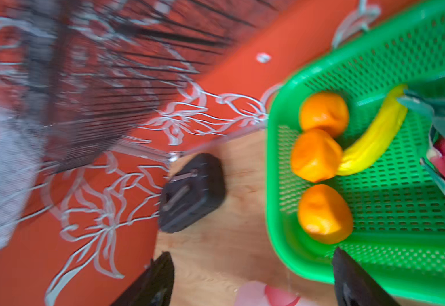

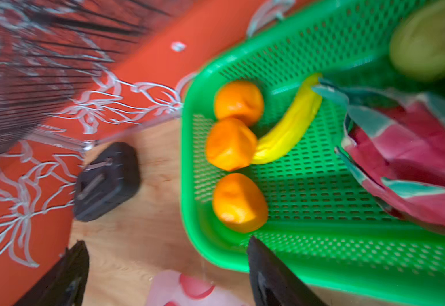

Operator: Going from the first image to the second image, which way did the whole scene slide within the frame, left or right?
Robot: left
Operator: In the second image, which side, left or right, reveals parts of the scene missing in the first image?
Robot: right
